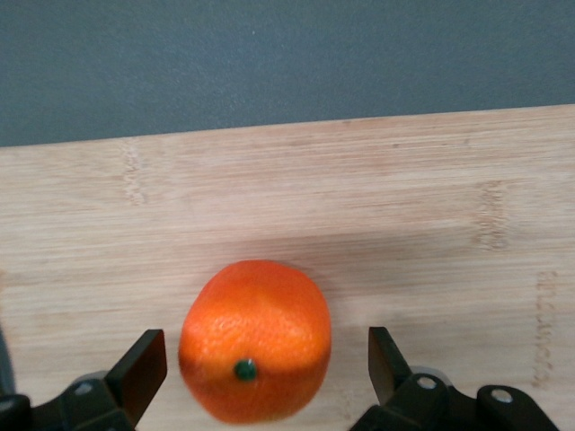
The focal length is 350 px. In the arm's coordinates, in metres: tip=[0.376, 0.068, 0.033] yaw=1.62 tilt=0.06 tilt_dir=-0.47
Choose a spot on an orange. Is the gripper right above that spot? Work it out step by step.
Orange: at (256, 338)
Spot straight below the gripper: (268, 350)
Offset right in the image: about -0.001 m
Offset up in the image: about 0.020 m
Image right, in the arm's axes = (cos(yaw), sin(yaw)) = (cos(1.62), sin(1.62)) = (-0.049, 0.999)
Image up, in the arm's axes = (-sin(yaw), cos(yaw)) = (-0.999, -0.049)
Move = offset right * image right + offset up * image up = -0.001 * (-0.049, 0.999) + 0.020 * (-0.999, -0.049) = (-0.020, -0.002) m
Goal = tip + move = (0.376, 0.068) + (-0.020, -0.002) = (0.356, 0.066) m
Length of the move = sqrt((-0.020)^2 + (-0.002)^2) = 0.02010 m
Lined up (within 0.02 m)? 0.02010 >= 0.02, so no
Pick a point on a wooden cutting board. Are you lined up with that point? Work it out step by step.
Wooden cutting board: at (429, 224)
Spot straight below the gripper: (268, 350)
Offset right in the image: about 0.083 m
Offset up in the image: about 0.056 m
Image right, in the arm's axes = (cos(yaw), sin(yaw)) = (cos(1.62), sin(1.62)) = (-0.049, 0.999)
Image up, in the arm's axes = (-sin(yaw), cos(yaw)) = (-0.999, -0.049)
Move = offset right * image right + offset up * image up = 0.083 * (-0.049, 0.999) + 0.056 * (-0.999, -0.049) = (-0.060, 0.080) m
Goal = tip + move = (0.376, 0.068) + (-0.060, 0.080) = (0.316, 0.148) m
Length of the move = sqrt((-0.060)^2 + 0.080^2) = 0.100 m
Lined up (within 0.02 m)? 0.100 >= 0.02, so no
